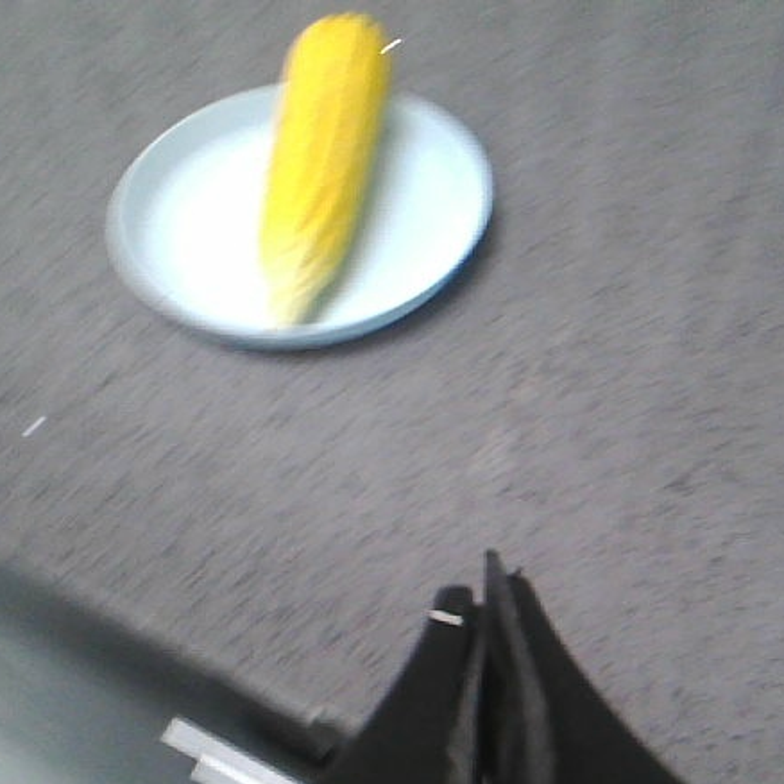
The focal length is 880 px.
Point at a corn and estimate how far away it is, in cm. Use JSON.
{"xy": [337, 70], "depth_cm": 44.1}
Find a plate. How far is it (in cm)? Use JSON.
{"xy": [185, 204], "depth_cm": 45.6}
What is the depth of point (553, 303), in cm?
42.7
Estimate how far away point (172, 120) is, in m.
0.505
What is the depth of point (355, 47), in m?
0.450
